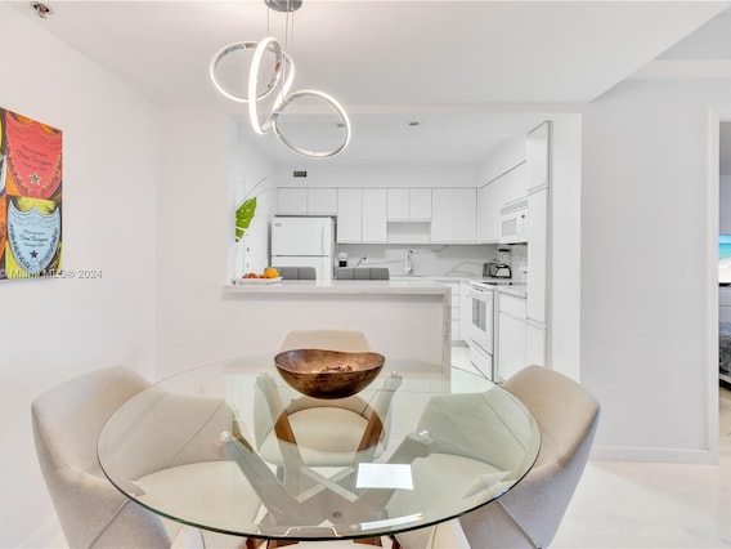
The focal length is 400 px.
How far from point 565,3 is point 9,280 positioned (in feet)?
7.96

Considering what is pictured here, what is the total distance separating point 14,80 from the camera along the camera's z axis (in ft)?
5.02

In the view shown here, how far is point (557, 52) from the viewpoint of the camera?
192 cm

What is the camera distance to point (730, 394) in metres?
3.77

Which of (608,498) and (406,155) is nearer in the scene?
(608,498)

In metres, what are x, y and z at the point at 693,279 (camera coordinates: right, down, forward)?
(2.02, 0.03, 2.54)

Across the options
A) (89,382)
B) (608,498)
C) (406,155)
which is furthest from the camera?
(406,155)

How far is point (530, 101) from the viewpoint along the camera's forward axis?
2540 millimetres

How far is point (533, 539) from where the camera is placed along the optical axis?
1120 millimetres

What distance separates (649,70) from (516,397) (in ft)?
7.25

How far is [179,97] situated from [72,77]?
0.65 metres

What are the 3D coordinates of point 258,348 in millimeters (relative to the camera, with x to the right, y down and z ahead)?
(-719, 493, 2606)

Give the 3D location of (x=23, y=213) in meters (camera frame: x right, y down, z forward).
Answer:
(-1.39, -0.25, 1.54)

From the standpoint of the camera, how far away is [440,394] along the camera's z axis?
1.73 metres

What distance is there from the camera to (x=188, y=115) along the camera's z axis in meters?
2.57

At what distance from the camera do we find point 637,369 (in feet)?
8.44

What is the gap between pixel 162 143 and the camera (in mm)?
2568

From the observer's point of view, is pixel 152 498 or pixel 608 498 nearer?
pixel 152 498

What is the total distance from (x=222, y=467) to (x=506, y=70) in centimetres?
224

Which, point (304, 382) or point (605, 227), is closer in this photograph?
point (304, 382)

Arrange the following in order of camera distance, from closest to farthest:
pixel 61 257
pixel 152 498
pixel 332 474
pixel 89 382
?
pixel 152 498
pixel 332 474
pixel 89 382
pixel 61 257

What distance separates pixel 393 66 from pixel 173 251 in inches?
70.1

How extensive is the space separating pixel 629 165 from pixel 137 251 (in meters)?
3.11
